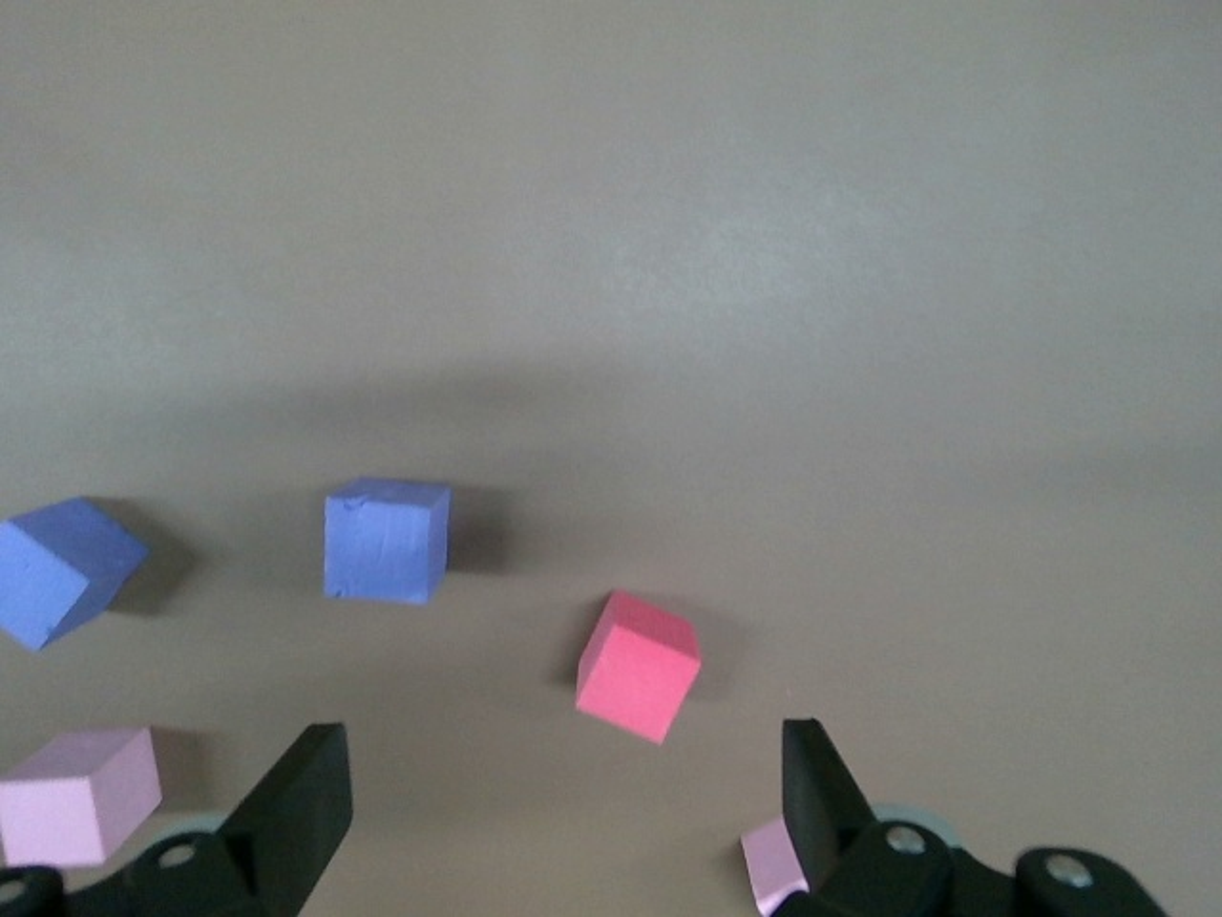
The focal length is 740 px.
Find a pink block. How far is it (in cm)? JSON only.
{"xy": [73, 801], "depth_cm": 45.5}
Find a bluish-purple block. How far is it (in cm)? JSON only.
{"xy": [388, 526], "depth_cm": 42.7}
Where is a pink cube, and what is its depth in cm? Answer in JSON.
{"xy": [774, 870], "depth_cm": 49.0}
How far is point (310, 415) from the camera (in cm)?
47.2
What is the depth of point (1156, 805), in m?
0.529
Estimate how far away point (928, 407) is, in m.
0.473
